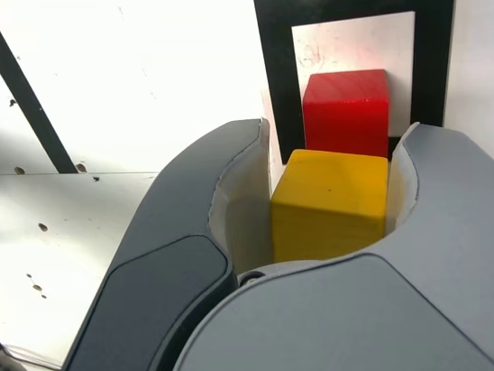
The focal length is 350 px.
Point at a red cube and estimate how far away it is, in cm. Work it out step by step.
Location: (345, 112)
Edges: (303, 113), (389, 113)
Apparent size = 389 - 303 = 86 px
True size ~ 4.0 cm
Depth = focal length * true size / apparent size = 350 * 4.0 / 86 = 16.3 cm
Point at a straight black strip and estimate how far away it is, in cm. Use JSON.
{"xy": [21, 91], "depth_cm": 24.9}
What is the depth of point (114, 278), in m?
0.069
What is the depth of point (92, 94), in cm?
23.7
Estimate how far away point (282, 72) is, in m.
0.202
